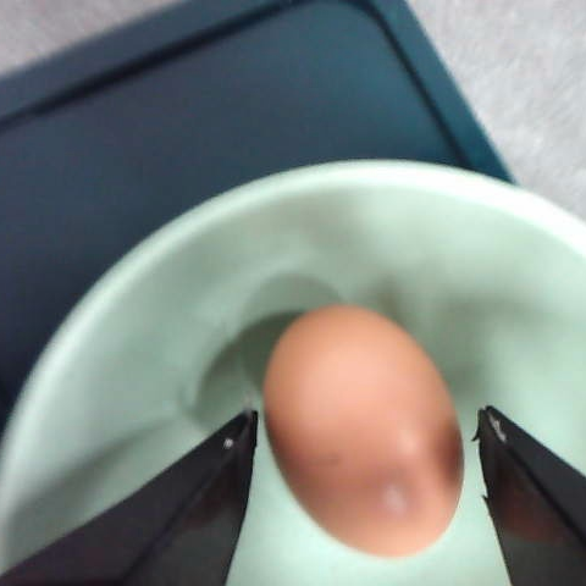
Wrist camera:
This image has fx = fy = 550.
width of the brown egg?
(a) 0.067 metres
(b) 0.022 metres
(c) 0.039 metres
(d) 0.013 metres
(c) 0.039 metres
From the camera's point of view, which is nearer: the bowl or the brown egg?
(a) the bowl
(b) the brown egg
(b) the brown egg
